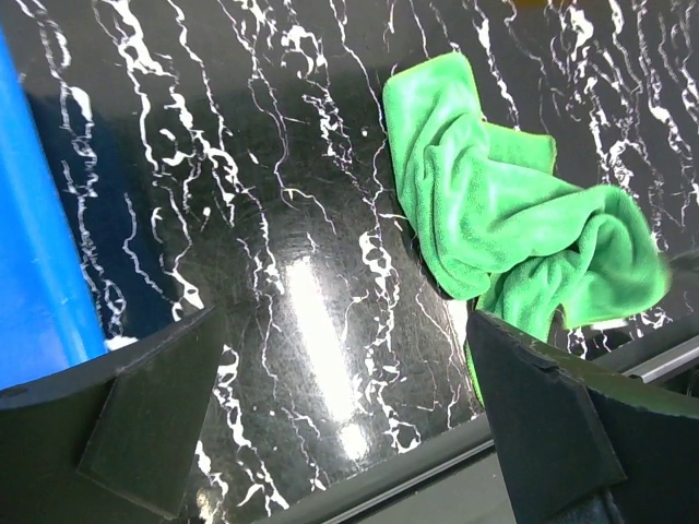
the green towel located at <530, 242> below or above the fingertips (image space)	above
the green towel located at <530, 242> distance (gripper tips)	27 cm
